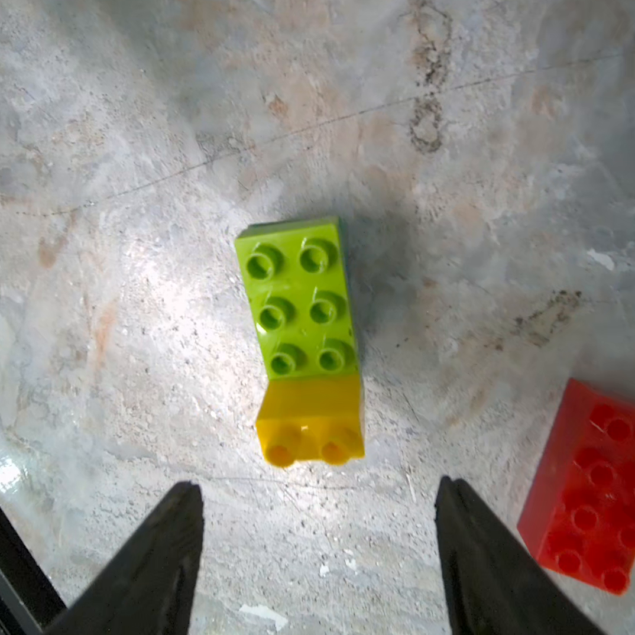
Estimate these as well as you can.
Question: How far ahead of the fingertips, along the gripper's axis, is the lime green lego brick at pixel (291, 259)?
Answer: Approx. 45 millimetres

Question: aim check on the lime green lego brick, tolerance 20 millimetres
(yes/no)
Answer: No

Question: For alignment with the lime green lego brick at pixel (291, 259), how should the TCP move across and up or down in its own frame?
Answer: Left: 6 millimetres, up: 39 millimetres

